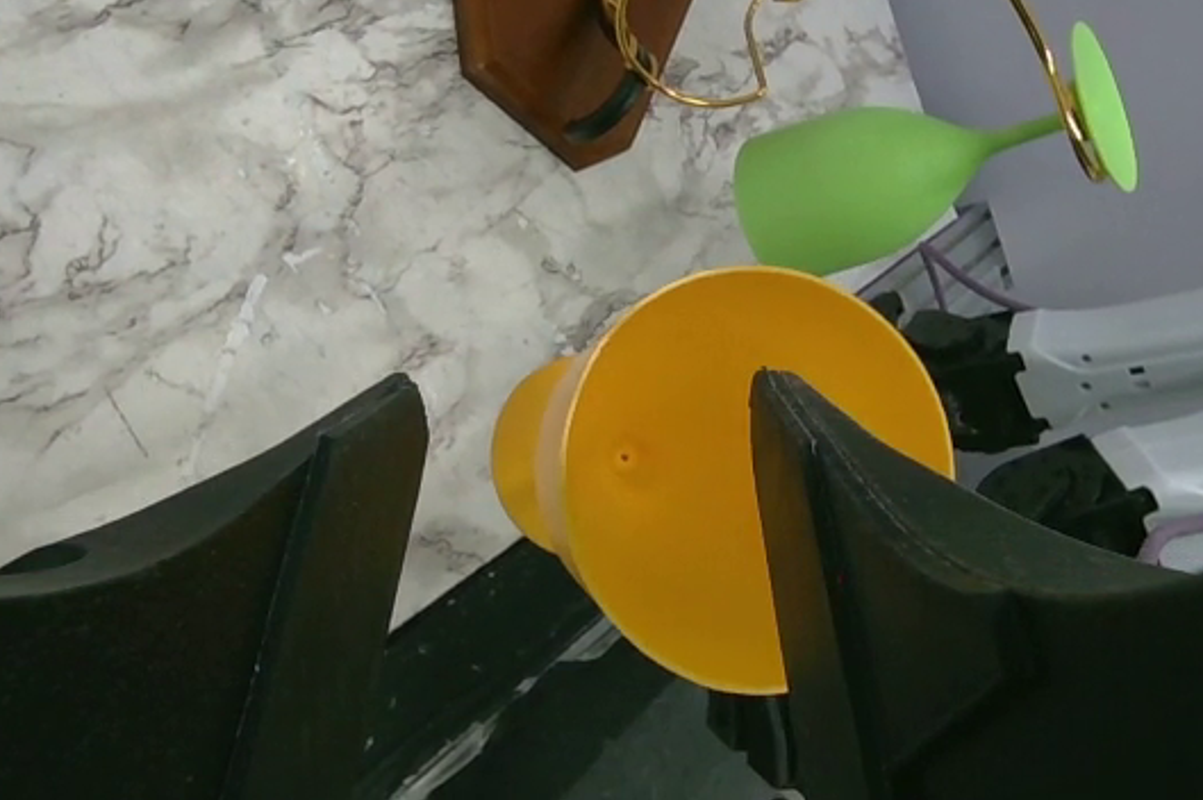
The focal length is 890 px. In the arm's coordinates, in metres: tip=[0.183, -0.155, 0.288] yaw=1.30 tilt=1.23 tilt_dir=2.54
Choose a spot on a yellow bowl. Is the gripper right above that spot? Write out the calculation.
Yellow bowl: at (712, 471)
Spot straight below the gripper: (137, 443)
Offset right in the image ≈ 0.060 m
Offset up in the image ≈ -0.013 m
Image right, in the arm's axes = (cos(yaw), sin(yaw)) = (cos(1.30), sin(1.30)) = (0.267, 0.964)
Image up, in the arm's axes = (-sin(yaw), cos(yaw)) = (-0.964, 0.267)
Move = offset right × image right + offset up × image up = 0.060 × (0.267, 0.964) + (-0.013) × (-0.964, 0.267) = (0.029, 0.054) m
New position = tip + move = (0.183, -0.155) + (0.029, 0.054) = (0.212, -0.101) m
Length of the move = √(0.029² + 0.054²) = 0.061 m
Lined up (within 0.02 m)? 0.061 ≥ 0.02, so no
